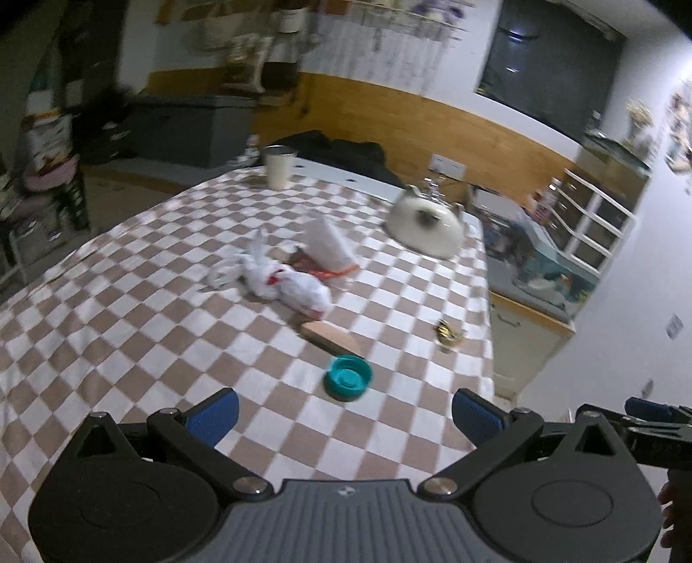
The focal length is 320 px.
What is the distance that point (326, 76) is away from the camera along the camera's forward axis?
51.13 inches

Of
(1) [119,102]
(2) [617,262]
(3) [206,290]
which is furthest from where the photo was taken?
(1) [119,102]

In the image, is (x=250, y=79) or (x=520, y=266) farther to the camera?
(x=250, y=79)

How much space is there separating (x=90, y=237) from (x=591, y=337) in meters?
2.710

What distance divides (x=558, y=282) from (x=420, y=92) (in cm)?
106.0

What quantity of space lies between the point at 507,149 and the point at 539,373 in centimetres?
105.2

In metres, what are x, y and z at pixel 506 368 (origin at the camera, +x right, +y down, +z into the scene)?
(0.708, 0.229, 1.278)

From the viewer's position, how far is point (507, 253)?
1.217 m

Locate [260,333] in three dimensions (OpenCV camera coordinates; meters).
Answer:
(-0.105, 0.021, 0.391)

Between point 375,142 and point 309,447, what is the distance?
5.037 ft

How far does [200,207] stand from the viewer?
2.009 feet

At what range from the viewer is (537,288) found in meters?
1.064

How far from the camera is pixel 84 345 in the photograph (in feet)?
0.976

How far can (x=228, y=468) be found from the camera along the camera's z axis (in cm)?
6.5

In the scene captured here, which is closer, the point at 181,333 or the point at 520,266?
the point at 181,333

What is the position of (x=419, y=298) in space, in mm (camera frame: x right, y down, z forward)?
(122, -29, 522)

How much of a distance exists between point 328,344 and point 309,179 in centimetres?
59.3

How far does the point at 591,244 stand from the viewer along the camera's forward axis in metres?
0.884

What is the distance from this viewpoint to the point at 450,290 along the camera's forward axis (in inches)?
22.22

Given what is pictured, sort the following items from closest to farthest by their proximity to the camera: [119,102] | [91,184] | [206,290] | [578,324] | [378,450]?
1. [378,450]
2. [206,290]
3. [578,324]
4. [119,102]
5. [91,184]

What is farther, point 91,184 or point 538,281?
point 91,184

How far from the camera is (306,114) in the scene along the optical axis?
1446mm

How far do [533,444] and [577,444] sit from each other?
0.015 metres
